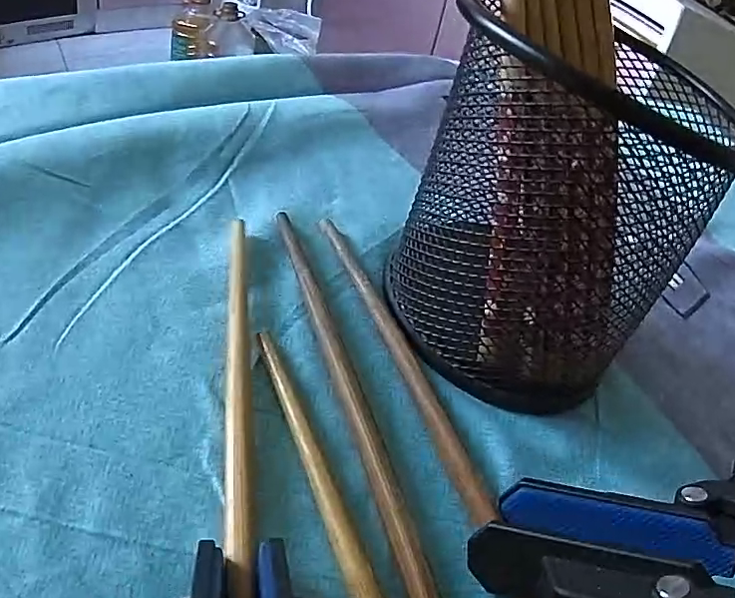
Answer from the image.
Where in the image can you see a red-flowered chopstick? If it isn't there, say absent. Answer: column 240, row 458
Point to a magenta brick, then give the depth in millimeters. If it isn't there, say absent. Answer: absent
